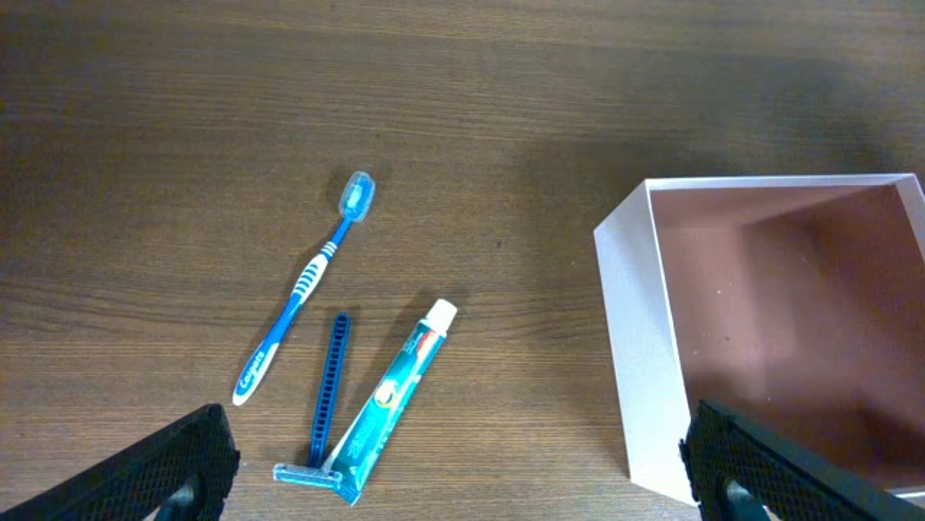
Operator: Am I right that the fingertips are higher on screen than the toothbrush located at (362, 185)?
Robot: no
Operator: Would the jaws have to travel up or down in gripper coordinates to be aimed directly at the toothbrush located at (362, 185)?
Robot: down
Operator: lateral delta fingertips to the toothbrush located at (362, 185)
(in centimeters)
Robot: 7.6 centimeters to the left
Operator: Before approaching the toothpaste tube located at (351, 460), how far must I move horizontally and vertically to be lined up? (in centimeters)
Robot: 7.2 centimeters to the left and 17.9 centimeters down
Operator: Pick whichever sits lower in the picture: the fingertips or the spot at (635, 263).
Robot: the fingertips
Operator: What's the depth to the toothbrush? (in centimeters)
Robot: 35.3 centimeters
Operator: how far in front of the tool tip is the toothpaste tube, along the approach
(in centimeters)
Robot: 14.6 centimeters
